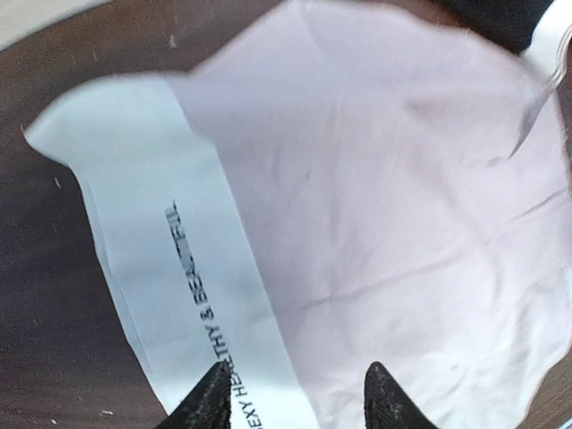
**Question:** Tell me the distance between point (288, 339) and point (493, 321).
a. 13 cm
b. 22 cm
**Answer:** a. 13 cm

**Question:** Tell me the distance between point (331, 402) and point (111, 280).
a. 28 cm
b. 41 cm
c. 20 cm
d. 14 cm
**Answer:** d. 14 cm

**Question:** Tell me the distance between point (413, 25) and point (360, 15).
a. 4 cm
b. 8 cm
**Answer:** a. 4 cm

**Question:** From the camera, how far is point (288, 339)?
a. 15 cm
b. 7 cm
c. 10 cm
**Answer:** a. 15 cm

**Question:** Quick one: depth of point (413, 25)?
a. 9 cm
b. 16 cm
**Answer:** b. 16 cm

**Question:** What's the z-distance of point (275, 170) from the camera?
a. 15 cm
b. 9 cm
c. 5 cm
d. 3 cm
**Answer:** a. 15 cm

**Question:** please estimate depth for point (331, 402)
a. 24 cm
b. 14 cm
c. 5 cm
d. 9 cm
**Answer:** b. 14 cm

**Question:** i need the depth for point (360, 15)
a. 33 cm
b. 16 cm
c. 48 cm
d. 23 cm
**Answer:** b. 16 cm

